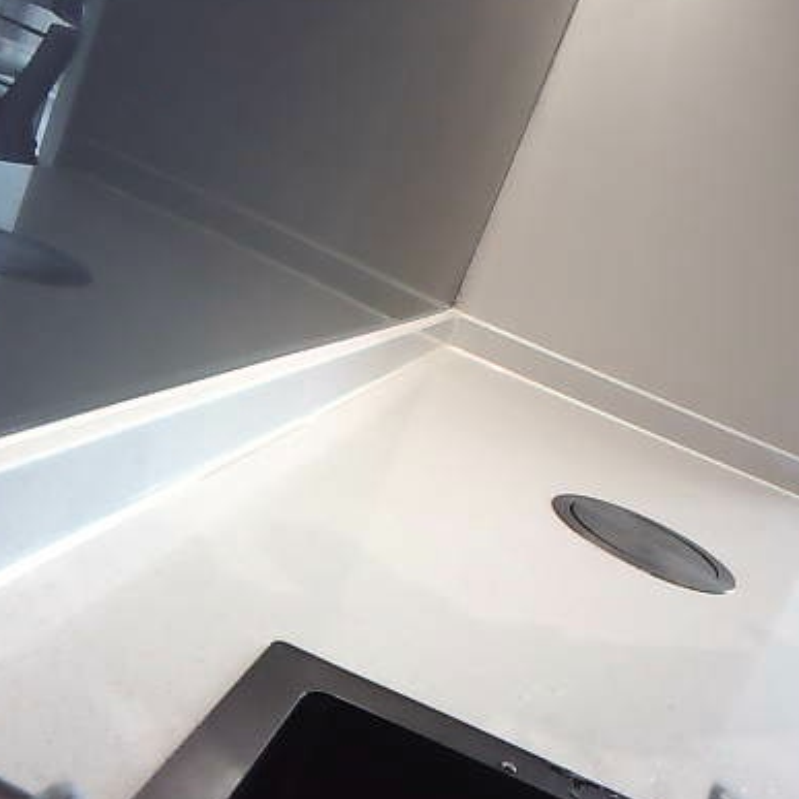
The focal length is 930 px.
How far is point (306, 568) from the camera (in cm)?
49.3
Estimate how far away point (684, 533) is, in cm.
86.6
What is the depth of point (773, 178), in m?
1.19
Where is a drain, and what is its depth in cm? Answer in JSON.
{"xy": [636, 539], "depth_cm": 77.6}
